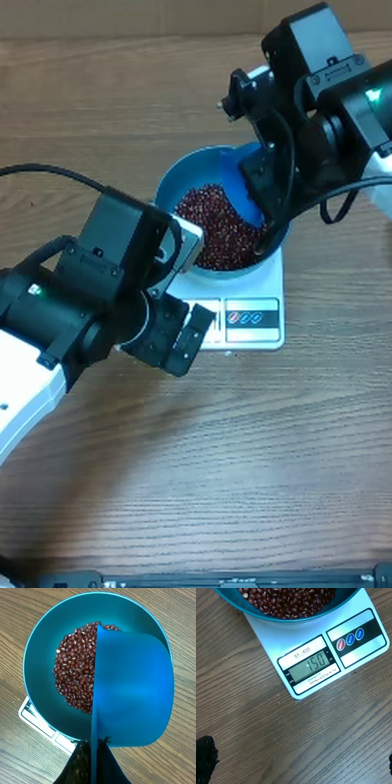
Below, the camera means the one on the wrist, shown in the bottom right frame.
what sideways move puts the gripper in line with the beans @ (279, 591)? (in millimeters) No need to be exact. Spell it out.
Thirty-one millimetres left
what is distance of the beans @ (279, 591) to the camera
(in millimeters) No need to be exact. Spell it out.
Two hundred two millimetres
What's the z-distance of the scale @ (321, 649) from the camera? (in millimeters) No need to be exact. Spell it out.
Two hundred forty-two millimetres
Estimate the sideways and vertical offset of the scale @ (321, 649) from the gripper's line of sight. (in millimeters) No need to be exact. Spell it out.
Eighteen millimetres right, then two millimetres up
